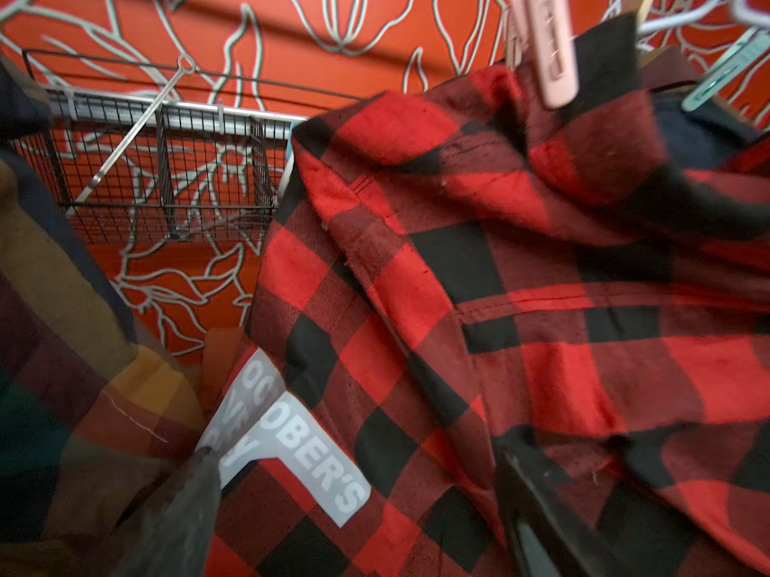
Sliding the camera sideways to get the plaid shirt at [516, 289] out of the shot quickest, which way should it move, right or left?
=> left
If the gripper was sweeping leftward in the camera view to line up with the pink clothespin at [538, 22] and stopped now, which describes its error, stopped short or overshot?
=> overshot
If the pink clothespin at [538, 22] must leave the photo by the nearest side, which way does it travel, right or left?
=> right
